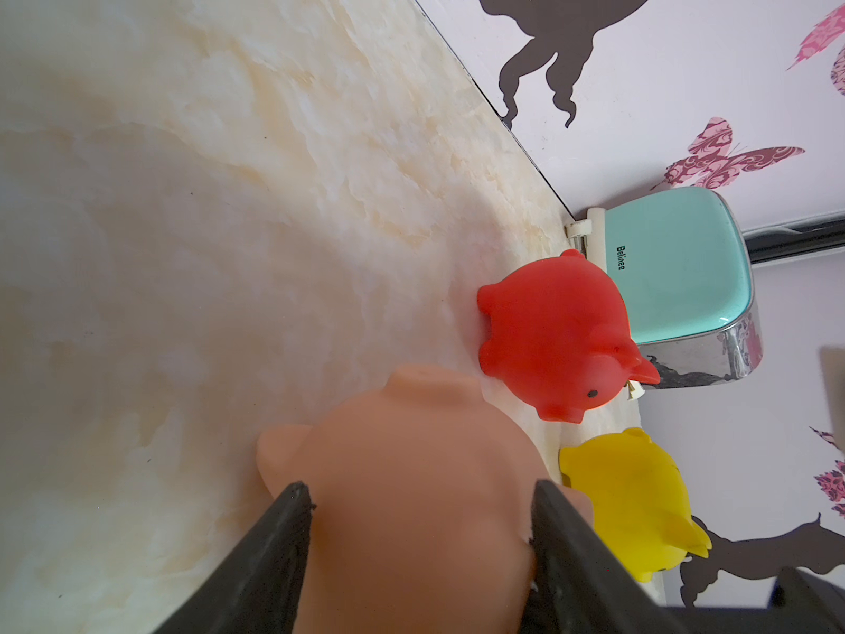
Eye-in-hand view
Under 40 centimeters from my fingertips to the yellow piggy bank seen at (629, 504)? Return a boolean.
True
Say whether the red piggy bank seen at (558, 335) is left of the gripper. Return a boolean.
False
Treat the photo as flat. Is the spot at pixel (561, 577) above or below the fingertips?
Below
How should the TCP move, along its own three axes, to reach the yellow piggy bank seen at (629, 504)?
18.9 centimeters to the right; 20.4 centimeters down; 14.4 centimeters forward
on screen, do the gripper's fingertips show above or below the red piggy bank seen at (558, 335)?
Below
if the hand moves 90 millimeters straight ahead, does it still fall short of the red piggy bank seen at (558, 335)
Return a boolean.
True
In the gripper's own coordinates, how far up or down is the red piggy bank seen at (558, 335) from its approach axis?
3.9 centimeters down
